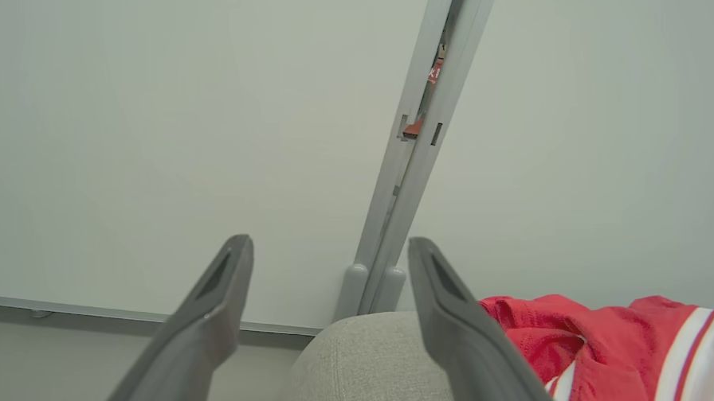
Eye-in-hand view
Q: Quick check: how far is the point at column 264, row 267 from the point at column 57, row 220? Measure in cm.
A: 33.0
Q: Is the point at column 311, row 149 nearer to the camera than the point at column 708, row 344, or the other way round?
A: point at column 708, row 344
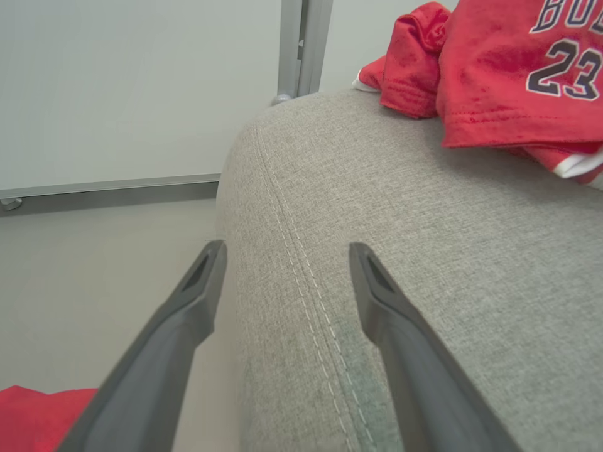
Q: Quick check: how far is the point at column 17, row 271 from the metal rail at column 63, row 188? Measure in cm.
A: 17.0
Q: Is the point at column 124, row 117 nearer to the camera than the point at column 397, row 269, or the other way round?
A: point at column 397, row 269
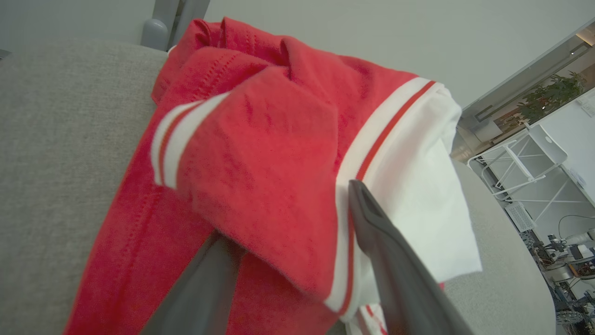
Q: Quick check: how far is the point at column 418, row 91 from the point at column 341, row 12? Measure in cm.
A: 43.4
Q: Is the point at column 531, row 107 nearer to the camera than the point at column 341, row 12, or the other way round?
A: point at column 341, row 12
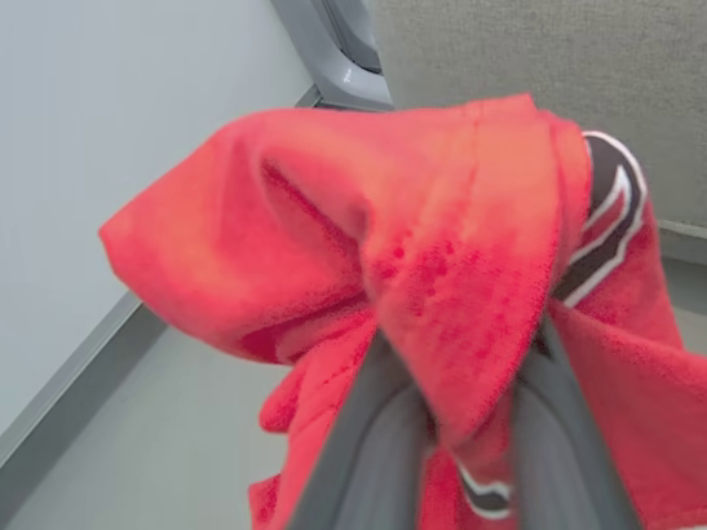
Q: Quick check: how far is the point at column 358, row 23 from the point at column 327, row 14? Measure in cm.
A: 3.9
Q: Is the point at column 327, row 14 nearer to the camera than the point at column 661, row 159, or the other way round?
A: point at column 661, row 159
